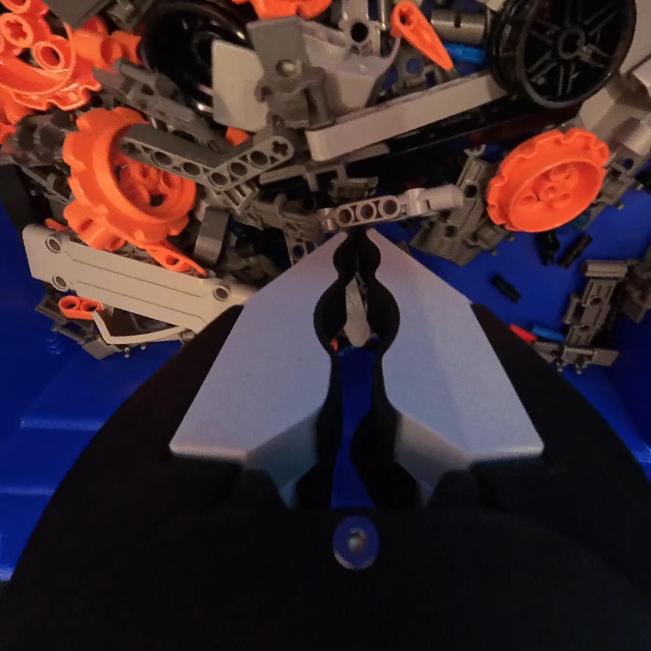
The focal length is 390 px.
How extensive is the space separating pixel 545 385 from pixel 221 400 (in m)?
0.061

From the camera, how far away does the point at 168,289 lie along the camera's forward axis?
145mm

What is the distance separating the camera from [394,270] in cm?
10.5

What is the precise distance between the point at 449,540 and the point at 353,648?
0.016 metres

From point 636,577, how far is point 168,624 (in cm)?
5.6

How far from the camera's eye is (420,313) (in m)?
0.091

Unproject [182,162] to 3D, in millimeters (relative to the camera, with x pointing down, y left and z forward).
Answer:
(-49, 42, 112)

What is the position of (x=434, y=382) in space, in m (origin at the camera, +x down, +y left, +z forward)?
(0.010, -0.021, 0.076)

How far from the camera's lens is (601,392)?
17.9 centimetres

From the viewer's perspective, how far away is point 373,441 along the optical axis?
0.563ft

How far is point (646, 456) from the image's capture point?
161mm

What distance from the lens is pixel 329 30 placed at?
0.299 ft

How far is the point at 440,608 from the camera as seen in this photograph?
48 millimetres

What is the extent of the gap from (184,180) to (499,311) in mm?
145

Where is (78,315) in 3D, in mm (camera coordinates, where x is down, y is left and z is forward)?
(-7, 109, 185)

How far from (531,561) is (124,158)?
5.35 inches

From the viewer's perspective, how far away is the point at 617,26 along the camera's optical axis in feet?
0.265
